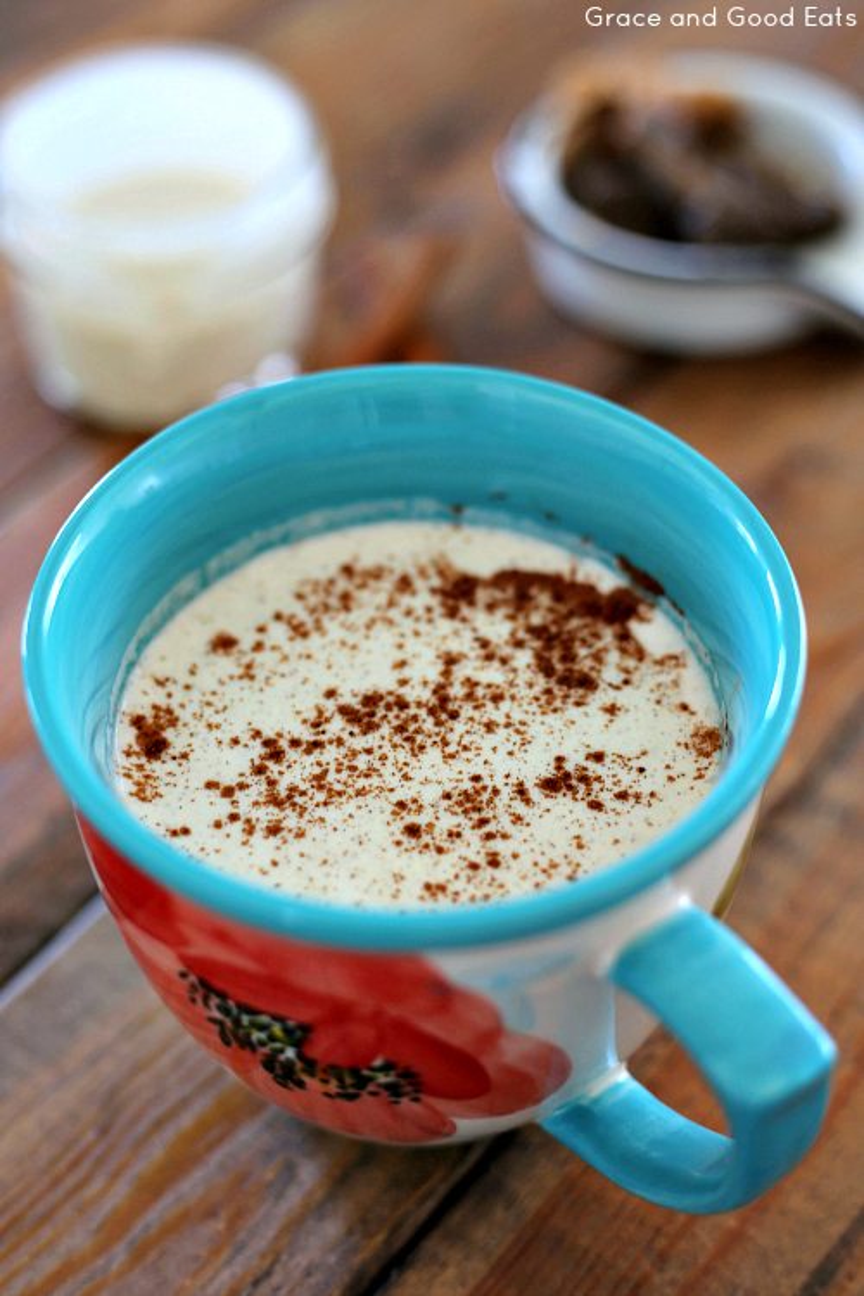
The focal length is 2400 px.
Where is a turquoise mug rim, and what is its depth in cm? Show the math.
Pixel: (438, 918)
Endpoints: (37, 731), (797, 704)
Size in pixels = sqrt((797 - 37)^2 + (731 - 704)^2) = 760 px
True size: about 11.0 cm
Depth = focal length * true size / size in pixels = 2400 * 11.0 / 760 = 34.7 cm
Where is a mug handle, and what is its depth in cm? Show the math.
Pixel: (733, 1063)
Endpoints: (678, 1208), (736, 939)
Size in pixels = sqrt((736 - 678)^2 + (1208 - 939)^2) = 275 px
True size: about 3.9 cm
Depth = focal length * true size / size in pixels = 2400 * 3.9 / 275 = 34.0 cm
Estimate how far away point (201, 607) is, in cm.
44.6
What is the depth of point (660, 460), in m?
0.41
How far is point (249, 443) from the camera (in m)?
0.43
